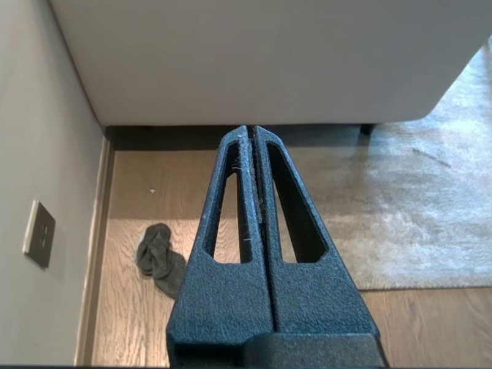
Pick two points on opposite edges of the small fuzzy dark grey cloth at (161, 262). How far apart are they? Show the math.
Actual size ≈ 10.2 cm
Opposite edges: (141, 272), (179, 254)
Size in the image = √((179 − 141)² + (272 − 254)²) = 42 px
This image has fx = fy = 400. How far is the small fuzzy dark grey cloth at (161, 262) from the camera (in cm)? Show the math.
Distance = focal length × actual size ÷ size in the image = 400 × 10.2 ÷ 42 = 97.1 cm
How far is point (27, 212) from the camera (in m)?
0.596
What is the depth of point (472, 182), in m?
1.100
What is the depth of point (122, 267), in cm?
97.3
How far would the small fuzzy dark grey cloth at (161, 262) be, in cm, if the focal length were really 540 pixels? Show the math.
Distance = focal length × actual size ÷ size in the image = 540 × 10.2 ÷ 42 = 131.1 cm
